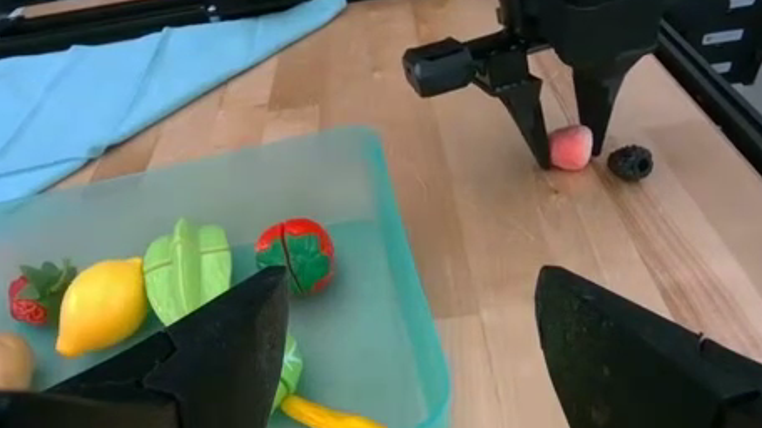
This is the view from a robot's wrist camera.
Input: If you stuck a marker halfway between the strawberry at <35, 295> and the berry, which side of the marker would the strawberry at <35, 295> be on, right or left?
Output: Left.
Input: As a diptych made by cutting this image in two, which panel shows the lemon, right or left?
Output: Left.
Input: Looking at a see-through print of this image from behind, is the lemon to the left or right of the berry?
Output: Right.
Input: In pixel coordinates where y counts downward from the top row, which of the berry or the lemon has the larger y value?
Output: The lemon.
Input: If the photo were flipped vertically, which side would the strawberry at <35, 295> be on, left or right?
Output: Left.
